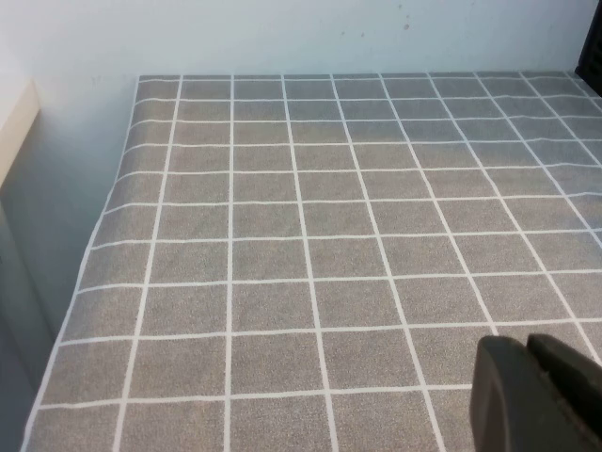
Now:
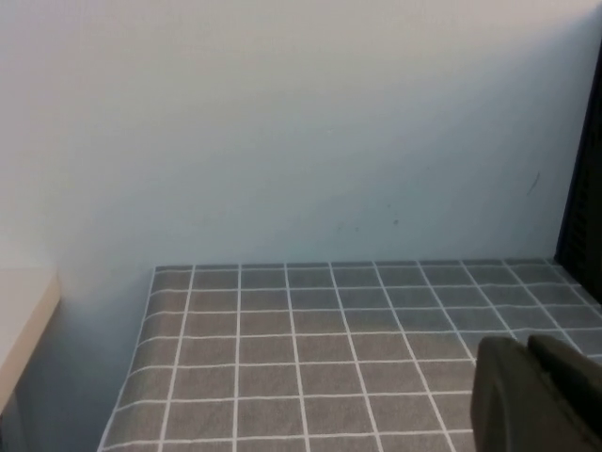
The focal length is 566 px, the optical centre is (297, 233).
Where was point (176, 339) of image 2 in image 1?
[165, 146]
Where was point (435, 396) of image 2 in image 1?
[440, 202]
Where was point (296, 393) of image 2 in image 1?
[294, 198]
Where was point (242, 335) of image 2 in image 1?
[236, 144]
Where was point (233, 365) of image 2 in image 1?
[227, 172]
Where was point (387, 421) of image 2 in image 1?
[389, 224]
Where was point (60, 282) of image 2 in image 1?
[37, 92]
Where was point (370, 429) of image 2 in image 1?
[371, 232]
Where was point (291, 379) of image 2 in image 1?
[288, 186]
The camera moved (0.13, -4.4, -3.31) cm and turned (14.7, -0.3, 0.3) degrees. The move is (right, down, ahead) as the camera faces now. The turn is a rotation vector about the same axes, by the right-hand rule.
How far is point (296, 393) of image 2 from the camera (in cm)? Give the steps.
Same point in image 1: (294, 198)
Lens distortion: small
Corrected for the turn = (294, 198) rotated by (-14.7, 0.3, -0.3) degrees = (297, 345)
Disparity in y = 345 - 393 = -48 px
Pixels from centre = 345 - 233 = 112 px
Depth = (focal length * move down - pixels from centre * move ahead) / disparity = (566 * (-4.4) - 112 * (-3.31)) / (-48) = (-2490.4 - (-370.72)) / (-48) = -2119.68 / (-48) = 44.2 cm
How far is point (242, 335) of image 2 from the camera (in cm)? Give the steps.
Same point in image 1: (236, 144)
Lens distortion: small
Corrected for the turn = (236, 144) rotated by (-14.7, 0.3, -0.3) degrees = (239, 290)
Disparity in y = 290 - 335 = -45 px
Pixels from centre = 290 - 233 = 57 px
Depth = (focal length * move down - pixels from centre * move ahead) / disparity = (566 * (-4.4) - 57 * (-3.31)) / (-45) = (-2490.4 - (-188.67)) / (-45) = -2301.73 / (-45) = 51.1 cm
